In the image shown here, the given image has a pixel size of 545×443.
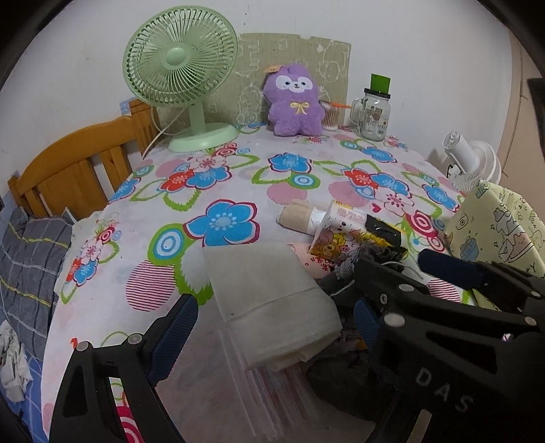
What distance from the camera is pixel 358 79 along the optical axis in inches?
18.19

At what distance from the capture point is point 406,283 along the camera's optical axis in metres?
0.080

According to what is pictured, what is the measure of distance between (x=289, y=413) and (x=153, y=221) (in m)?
0.249

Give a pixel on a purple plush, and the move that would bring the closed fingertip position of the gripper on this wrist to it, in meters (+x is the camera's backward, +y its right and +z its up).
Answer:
(295, 102), offset (-0.274, 0.047, 0.343)

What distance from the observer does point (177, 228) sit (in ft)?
0.733

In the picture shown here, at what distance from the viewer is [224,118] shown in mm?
516

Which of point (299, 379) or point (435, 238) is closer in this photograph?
point (299, 379)

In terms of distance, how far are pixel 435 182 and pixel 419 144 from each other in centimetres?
45.9

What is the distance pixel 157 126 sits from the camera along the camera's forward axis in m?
0.472

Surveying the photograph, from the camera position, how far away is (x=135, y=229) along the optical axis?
223 millimetres

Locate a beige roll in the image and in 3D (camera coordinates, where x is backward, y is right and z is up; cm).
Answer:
(295, 216), at (-21.3, 2.1, 2.2)

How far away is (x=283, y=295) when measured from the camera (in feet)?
0.407

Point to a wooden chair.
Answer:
(72, 170)

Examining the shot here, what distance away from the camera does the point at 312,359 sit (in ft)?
0.423

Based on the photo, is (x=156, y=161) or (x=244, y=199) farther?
(x=156, y=161)

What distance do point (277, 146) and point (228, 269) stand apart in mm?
343

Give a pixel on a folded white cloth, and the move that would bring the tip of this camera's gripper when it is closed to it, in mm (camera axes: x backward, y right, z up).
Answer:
[269,300], offset (11, -3, -2)

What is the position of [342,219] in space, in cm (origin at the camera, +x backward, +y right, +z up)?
(-14.6, 4.9, 1.3)

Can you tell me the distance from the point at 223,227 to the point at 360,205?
17.3cm

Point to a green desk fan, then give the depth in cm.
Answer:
(184, 75), 25.3 cm

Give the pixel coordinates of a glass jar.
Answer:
[373,111]

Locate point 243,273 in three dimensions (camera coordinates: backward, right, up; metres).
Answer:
(-0.130, -0.020, -0.022)
